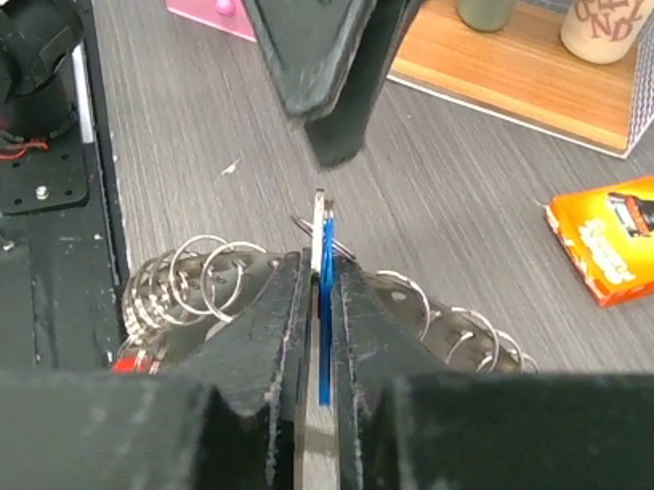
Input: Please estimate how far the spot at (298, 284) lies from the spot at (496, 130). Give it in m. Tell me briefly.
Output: Measured point to point, the spot at (298, 284) and the spot at (496, 130) are 0.55 m apart.
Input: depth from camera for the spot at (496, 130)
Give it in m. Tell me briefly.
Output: The camera is separated from the spot at (496, 130) by 0.62 m.
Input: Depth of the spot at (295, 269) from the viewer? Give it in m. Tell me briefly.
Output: From the viewpoint of this photo, the spot at (295, 269) is 0.13 m away.
